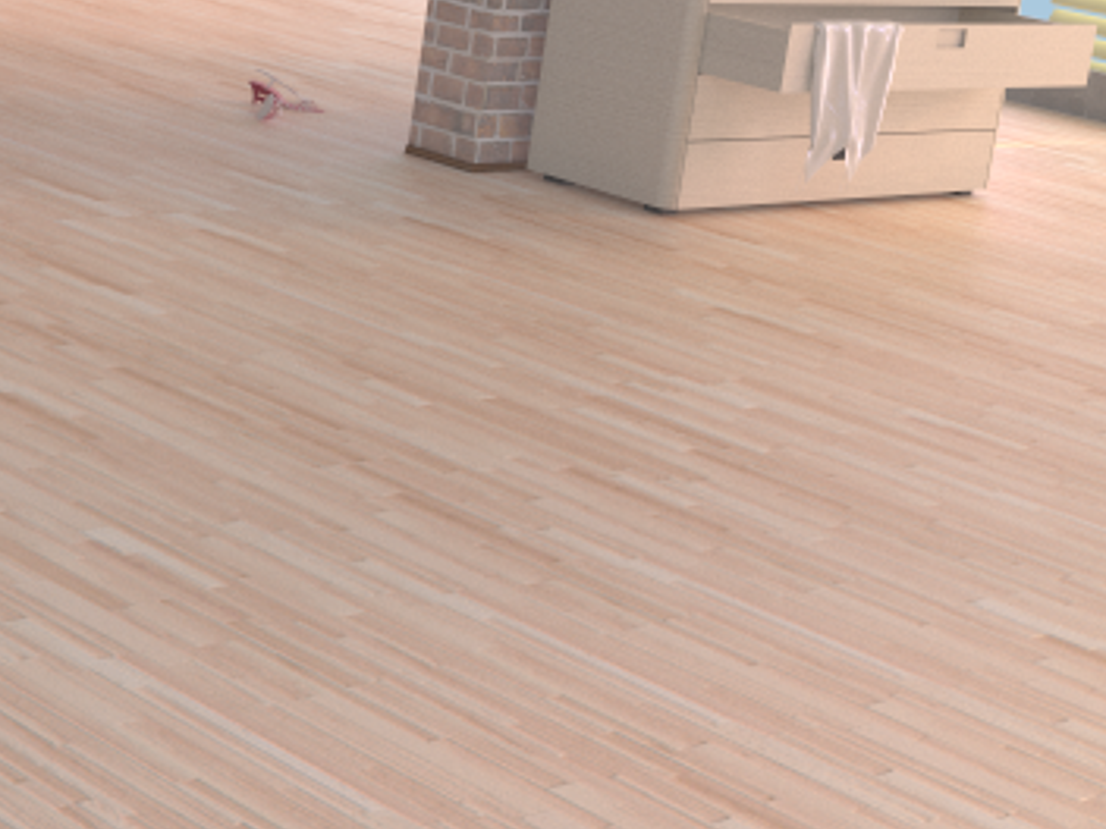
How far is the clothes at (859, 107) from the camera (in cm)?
574.3
